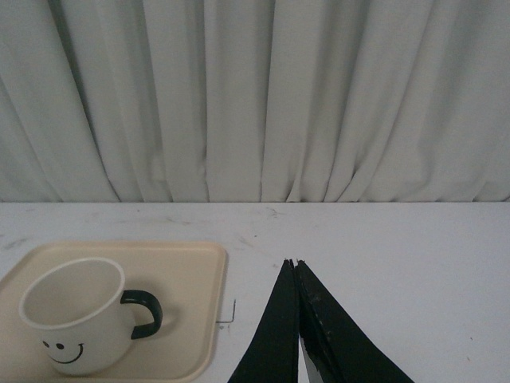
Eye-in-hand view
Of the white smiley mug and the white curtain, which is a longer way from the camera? The white curtain
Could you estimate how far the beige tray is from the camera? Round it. Roughly 0.45m
